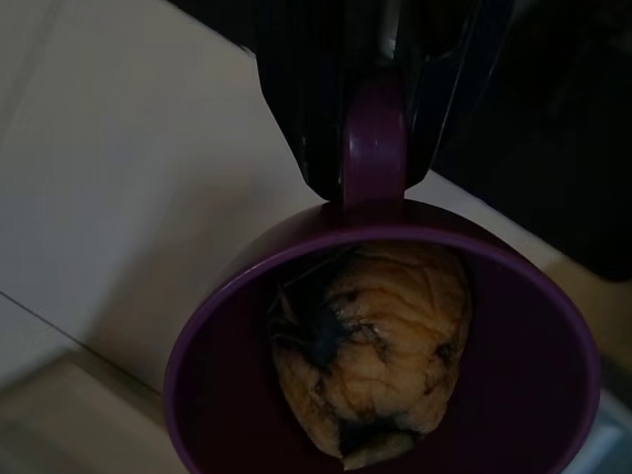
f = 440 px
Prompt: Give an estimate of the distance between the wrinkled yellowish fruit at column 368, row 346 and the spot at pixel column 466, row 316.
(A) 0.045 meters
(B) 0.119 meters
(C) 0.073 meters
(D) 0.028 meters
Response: (D) 0.028 meters

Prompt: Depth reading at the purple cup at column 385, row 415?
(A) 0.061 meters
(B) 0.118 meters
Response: (B) 0.118 meters

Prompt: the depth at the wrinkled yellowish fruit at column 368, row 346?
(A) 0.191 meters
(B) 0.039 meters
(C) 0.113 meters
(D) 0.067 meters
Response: (C) 0.113 meters

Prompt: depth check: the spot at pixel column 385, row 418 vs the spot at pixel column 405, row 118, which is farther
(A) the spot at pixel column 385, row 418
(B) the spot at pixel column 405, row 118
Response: (A) the spot at pixel column 385, row 418

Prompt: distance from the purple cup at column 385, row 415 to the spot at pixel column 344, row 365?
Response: 0.018 meters

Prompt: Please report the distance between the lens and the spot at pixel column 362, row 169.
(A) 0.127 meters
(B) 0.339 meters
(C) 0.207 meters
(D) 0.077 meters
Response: (D) 0.077 meters

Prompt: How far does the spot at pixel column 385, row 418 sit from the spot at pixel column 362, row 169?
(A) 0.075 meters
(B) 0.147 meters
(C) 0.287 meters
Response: (A) 0.075 meters

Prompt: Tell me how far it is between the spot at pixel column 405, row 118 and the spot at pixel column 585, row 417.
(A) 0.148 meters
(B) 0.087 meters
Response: (B) 0.087 meters

